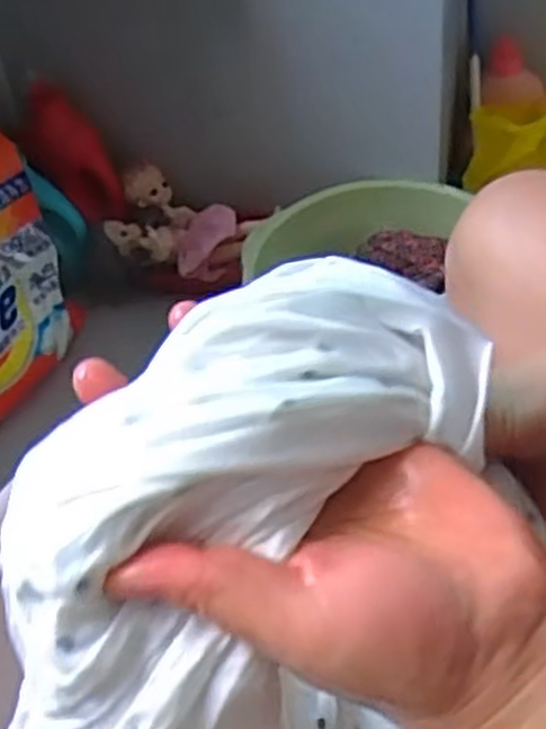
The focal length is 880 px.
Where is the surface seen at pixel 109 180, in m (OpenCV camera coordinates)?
(-0.228, -0.257, 1.201)

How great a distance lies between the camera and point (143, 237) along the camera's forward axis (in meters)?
1.21

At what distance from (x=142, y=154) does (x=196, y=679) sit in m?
1.03

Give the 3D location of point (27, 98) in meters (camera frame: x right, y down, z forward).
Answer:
(-0.312, -0.338, 1.079)

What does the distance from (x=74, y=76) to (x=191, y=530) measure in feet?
3.04

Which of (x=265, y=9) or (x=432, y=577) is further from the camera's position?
(x=265, y=9)

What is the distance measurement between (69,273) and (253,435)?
93.9cm

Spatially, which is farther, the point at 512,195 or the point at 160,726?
the point at 512,195

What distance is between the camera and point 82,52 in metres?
1.03

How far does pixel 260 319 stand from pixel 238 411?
0.119 ft

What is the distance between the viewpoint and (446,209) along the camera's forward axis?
3.762 feet

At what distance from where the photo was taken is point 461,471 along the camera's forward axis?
288 mm

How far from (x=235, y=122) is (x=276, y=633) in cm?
106.7

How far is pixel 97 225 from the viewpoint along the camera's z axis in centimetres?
118.8

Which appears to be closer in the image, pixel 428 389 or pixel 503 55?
pixel 428 389

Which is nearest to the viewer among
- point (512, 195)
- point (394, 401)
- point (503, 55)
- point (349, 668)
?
point (349, 668)

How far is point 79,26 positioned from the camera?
99.5 cm

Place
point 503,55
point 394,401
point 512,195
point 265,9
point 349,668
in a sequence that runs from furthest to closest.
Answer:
point 503,55 > point 265,9 > point 512,195 > point 394,401 > point 349,668

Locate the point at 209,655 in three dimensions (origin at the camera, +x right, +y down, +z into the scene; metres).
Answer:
(-0.018, 0.082, 0.268)

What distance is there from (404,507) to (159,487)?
8.1cm

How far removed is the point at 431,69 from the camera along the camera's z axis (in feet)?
4.16

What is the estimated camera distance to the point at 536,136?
3.949 feet

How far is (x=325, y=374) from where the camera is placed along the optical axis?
0.29m
